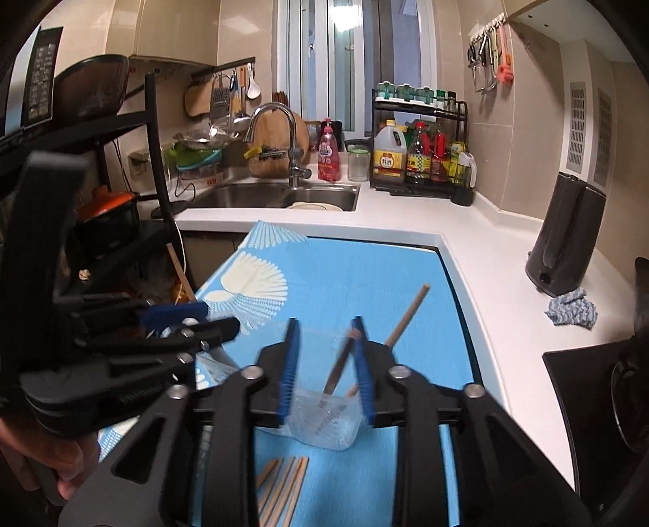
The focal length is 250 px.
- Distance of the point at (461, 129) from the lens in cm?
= 80.5
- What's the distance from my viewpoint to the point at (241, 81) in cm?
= 91.6
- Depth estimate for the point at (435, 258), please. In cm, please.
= 56.3
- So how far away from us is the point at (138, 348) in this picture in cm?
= 8.6
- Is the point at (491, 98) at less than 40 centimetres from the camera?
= Nope.
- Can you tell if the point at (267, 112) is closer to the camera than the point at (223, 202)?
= Yep.
